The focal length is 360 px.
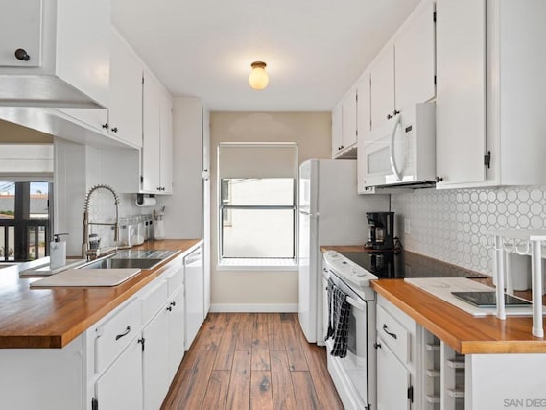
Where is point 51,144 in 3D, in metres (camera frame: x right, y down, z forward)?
(-1.42, -0.39, 2.28)

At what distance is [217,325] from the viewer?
3.82 meters

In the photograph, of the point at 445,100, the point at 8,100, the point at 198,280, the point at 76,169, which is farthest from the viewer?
the point at 198,280

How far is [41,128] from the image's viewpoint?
1891 millimetres

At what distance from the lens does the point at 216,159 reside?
431 cm

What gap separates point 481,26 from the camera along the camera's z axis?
1431 mm

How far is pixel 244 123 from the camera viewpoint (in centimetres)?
429

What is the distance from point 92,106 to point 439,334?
4.97 feet

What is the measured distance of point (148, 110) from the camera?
2.90 meters

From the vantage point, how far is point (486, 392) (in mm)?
1057

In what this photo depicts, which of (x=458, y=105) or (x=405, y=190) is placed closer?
(x=458, y=105)

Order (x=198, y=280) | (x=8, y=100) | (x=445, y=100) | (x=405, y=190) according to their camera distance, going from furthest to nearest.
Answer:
(x=198, y=280), (x=405, y=190), (x=445, y=100), (x=8, y=100)

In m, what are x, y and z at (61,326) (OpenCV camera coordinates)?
(-0.66, 0.38, 1.11)

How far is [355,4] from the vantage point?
1.95 m

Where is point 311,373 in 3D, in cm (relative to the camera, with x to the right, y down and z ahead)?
(30, 131, 277)

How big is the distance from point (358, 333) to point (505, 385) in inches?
38.4

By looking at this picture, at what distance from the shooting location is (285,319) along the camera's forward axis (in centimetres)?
403

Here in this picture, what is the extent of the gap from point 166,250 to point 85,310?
1620 millimetres

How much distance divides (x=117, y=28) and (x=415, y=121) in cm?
186

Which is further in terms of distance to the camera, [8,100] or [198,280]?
[198,280]

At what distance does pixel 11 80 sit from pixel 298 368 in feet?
8.66

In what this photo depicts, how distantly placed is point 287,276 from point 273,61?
248 cm

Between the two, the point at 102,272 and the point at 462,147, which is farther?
the point at 102,272
